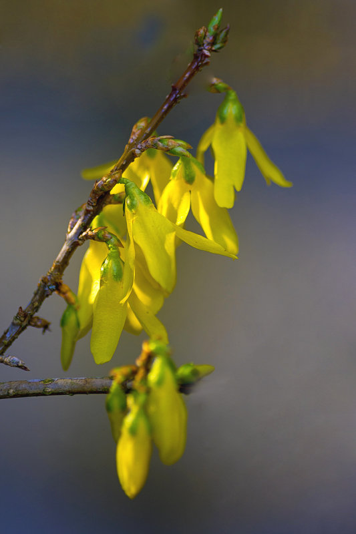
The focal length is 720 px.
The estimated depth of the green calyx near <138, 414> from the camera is 11.9 cm.
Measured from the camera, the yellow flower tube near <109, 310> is 14.1 cm away.
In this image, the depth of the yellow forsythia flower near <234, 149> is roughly 15.6 cm.
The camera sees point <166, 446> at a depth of 12.0 cm.
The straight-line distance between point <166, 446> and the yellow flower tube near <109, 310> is 3.3 cm.
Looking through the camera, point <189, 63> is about 15.1 cm away.
